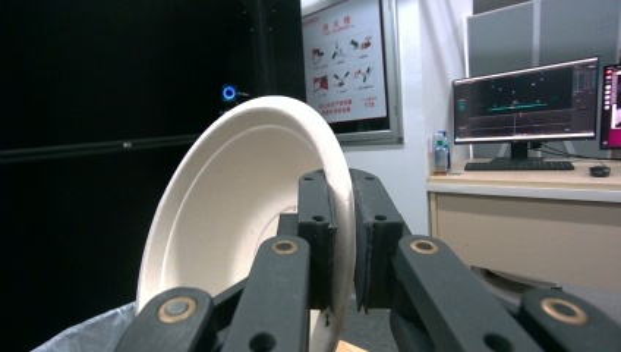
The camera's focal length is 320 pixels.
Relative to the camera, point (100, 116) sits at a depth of 117.4 centimetres.
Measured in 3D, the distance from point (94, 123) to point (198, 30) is 62.0 centimetres.
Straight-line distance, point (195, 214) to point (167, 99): 132.6 centimetres.
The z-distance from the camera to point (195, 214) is 20.1 centimetres.
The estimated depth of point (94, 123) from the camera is 116.2 centimetres.
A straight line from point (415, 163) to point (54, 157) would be 145.0 centimetres long.
